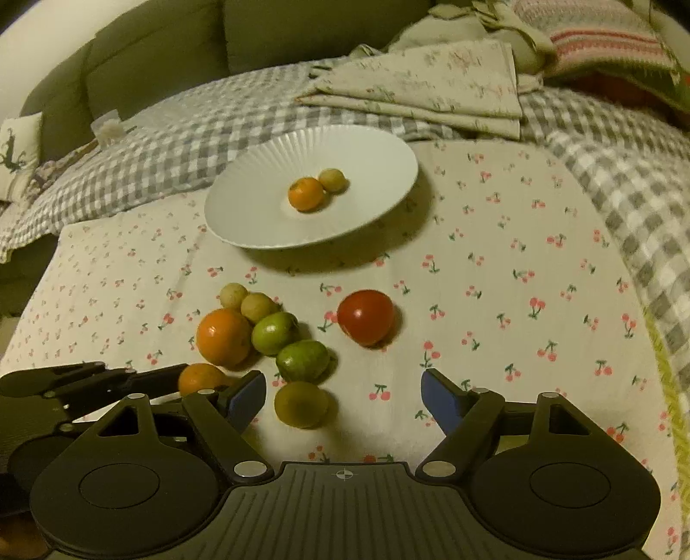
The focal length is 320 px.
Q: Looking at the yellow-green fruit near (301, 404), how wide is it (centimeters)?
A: Looks like 3.2 centimeters.
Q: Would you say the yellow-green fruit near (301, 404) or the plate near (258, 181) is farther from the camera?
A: The plate, I'd say.
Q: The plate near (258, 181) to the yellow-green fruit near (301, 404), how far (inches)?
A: It's about 10.1 inches.
